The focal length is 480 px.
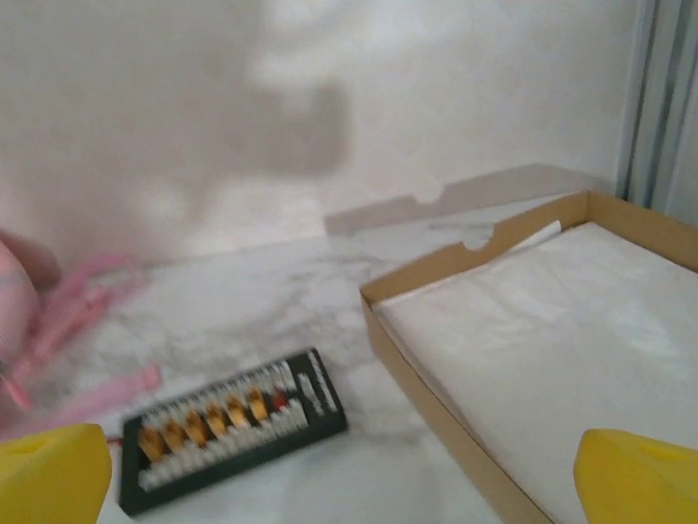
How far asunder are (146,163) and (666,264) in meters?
0.443

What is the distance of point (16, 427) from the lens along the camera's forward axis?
0.355 metres

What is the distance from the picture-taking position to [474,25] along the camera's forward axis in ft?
1.308

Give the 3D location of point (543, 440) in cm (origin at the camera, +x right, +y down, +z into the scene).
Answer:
(9.9, 9.1, 24.2)

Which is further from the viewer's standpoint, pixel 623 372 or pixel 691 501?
pixel 623 372

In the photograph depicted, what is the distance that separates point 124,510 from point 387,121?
365 mm

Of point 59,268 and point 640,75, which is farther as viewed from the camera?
point 59,268

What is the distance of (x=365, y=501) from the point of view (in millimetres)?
263

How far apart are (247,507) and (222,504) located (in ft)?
0.054

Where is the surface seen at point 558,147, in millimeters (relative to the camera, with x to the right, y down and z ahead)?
(206, -112, 469)

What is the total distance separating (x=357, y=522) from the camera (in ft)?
0.834

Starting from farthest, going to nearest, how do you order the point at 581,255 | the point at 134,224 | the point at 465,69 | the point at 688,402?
the point at 134,224 → the point at 465,69 → the point at 581,255 → the point at 688,402

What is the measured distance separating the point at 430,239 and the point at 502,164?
104mm

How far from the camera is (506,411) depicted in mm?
259

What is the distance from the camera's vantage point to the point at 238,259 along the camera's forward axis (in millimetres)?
500

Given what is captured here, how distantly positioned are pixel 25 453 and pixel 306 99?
392 mm

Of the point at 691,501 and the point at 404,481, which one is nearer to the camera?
the point at 691,501

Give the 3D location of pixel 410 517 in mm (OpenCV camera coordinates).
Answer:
(33, 137, 252)

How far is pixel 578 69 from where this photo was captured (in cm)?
42.5

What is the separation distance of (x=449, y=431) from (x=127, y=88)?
379 mm

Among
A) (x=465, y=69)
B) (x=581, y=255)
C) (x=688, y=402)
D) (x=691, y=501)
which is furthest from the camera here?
(x=465, y=69)

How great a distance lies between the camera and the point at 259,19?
1.263 feet

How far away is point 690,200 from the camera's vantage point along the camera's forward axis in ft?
1.398
